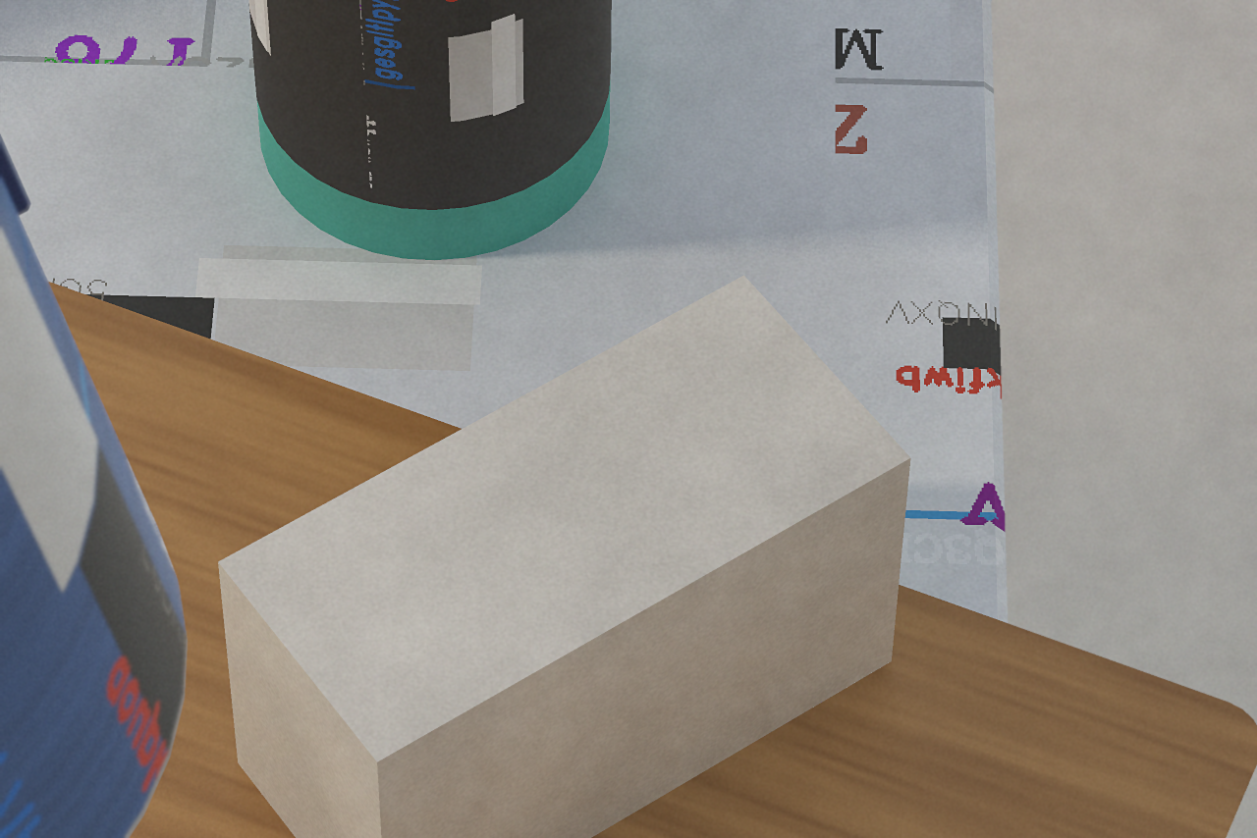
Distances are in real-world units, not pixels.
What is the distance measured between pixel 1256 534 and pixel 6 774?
1.45 metres

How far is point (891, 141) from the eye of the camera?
933 mm

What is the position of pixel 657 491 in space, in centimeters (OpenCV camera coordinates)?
(0.5, 1.2, 80.6)

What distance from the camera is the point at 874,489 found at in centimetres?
81.1

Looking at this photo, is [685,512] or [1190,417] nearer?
[685,512]

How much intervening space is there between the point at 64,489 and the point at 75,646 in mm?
16

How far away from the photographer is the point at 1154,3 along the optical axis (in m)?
2.02

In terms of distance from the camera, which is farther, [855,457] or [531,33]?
[531,33]

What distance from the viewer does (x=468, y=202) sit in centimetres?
90.1

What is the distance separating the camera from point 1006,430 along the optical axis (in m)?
1.88

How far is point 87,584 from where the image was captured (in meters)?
0.43

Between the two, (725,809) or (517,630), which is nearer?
(517,630)

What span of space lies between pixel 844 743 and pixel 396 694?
10.2 cm

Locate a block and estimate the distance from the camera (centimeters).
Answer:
(573,593), 79.3 centimeters

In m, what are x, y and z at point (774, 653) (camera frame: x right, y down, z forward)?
(0.025, 0.040, 0.830)

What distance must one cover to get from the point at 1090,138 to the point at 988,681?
113.6 cm

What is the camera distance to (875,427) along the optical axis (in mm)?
814

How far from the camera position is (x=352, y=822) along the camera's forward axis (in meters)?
0.80
